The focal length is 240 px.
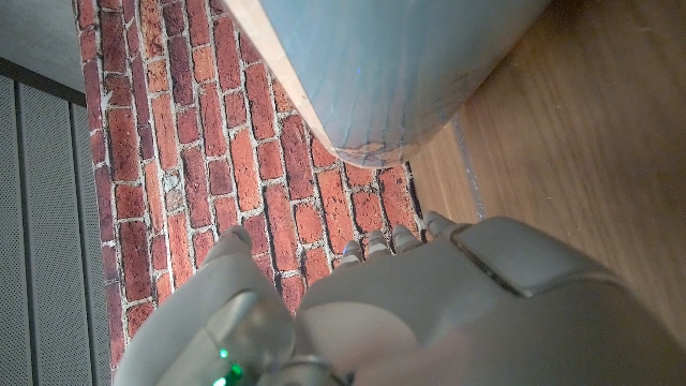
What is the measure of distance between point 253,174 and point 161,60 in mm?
408

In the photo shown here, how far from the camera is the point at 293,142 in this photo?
57.3cm

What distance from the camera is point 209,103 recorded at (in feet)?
2.022

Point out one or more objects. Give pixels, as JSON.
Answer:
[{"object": "map", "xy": [397, 64]}]

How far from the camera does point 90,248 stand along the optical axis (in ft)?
3.831

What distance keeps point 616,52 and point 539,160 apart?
0.069m

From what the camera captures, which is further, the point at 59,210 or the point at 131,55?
the point at 59,210

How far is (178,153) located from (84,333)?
1.061 meters

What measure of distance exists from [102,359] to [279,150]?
4.258 ft

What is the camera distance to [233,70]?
0.613 m

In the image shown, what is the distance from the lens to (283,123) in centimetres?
58.0

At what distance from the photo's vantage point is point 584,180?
0.132 meters

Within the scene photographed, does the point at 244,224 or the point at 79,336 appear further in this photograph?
the point at 79,336

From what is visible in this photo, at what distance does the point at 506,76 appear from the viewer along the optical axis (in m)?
0.175

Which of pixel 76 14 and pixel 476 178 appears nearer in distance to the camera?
pixel 476 178

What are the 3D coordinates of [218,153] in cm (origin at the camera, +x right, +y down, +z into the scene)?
(-30.2, -10.5, 60.1)

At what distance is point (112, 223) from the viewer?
0.617 meters

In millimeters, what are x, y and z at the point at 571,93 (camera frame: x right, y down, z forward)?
(125, -52, 128)
